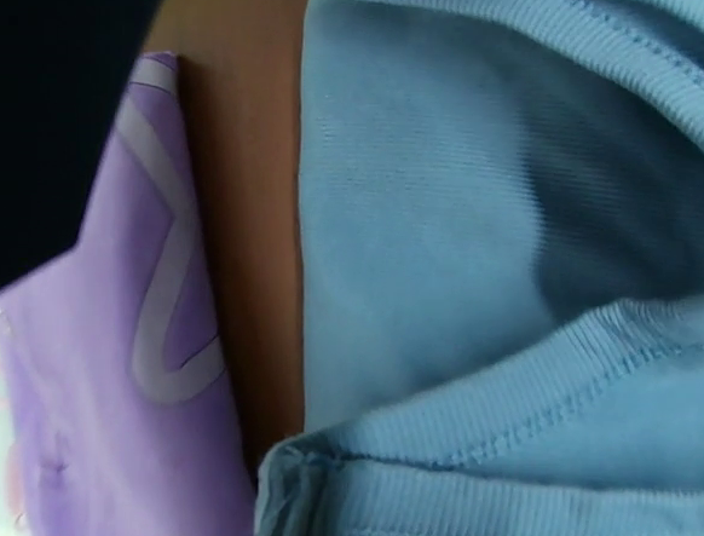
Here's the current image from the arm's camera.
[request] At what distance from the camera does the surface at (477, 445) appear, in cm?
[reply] 8.2 cm
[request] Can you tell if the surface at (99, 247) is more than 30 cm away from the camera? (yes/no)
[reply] no
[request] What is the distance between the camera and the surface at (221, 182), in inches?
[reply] 7.3 in
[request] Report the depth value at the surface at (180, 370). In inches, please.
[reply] 6.4 in
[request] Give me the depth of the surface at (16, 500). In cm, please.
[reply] 28.0 cm
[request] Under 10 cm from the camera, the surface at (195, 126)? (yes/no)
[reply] no
